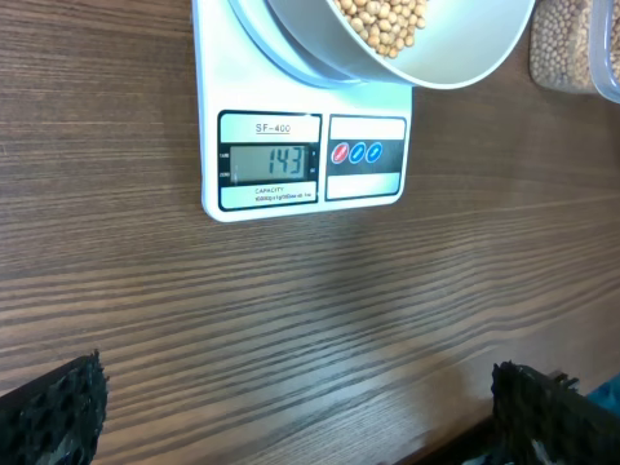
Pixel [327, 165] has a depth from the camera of 26.8 cm.
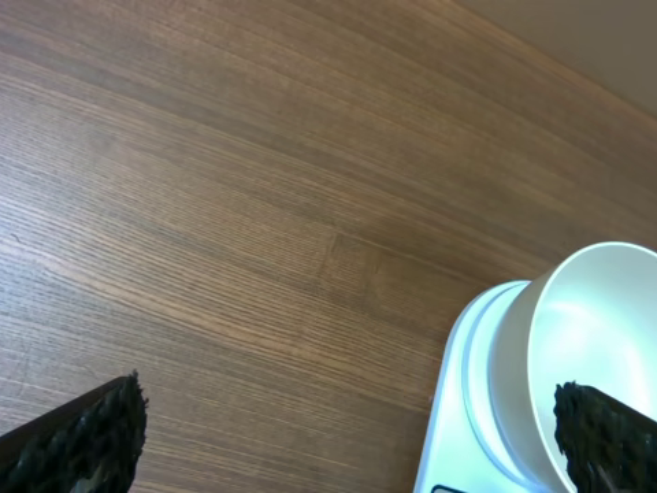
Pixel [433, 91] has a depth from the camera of 39.7 cm.
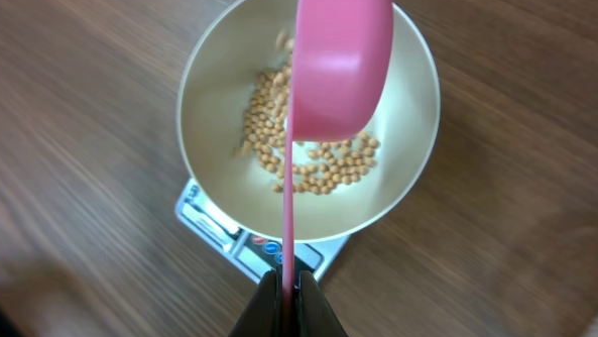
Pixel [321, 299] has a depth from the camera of 7.4 cm.
